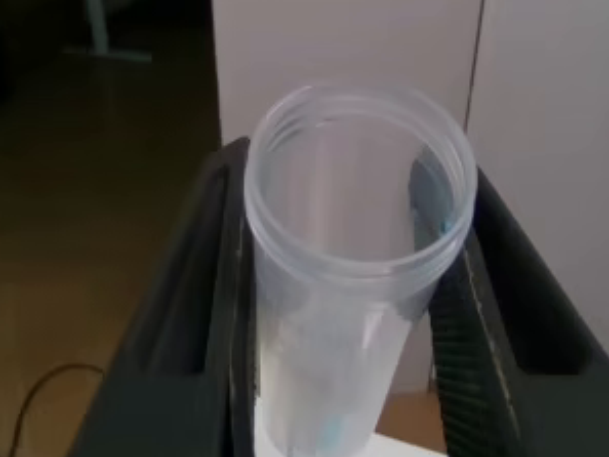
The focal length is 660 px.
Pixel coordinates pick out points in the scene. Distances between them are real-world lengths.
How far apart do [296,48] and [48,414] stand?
0.994 m

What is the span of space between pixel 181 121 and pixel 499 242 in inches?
101.01

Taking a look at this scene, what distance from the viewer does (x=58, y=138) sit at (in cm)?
247.5

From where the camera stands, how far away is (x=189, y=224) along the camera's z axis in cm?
10.0

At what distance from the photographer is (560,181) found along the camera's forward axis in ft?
3.528

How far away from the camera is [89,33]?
11.143 feet

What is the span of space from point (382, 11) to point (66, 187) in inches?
61.34

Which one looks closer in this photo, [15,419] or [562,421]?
[562,421]

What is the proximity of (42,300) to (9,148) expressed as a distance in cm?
92.9

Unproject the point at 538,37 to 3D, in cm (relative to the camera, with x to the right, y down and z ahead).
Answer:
(33.7, -27.7, 96.1)

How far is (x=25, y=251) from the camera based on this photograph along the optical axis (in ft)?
6.282

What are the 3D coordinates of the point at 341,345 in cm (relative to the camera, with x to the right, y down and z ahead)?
(0.6, 1.8, 10.7)

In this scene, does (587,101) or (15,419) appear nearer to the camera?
(587,101)

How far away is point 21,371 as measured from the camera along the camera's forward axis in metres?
1.545

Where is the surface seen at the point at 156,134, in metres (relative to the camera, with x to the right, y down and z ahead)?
(-0.566, -0.362, 2.498)

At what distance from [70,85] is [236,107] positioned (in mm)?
2108

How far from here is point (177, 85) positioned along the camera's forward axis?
285.4 centimetres

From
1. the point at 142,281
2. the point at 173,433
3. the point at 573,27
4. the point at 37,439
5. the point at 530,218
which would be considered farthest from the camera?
the point at 142,281

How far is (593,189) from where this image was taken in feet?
3.497

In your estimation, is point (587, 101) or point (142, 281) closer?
point (587, 101)

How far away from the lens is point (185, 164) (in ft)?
7.591

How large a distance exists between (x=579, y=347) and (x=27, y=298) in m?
1.849

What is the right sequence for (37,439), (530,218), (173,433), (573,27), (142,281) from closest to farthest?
(173,433)
(573,27)
(530,218)
(37,439)
(142,281)
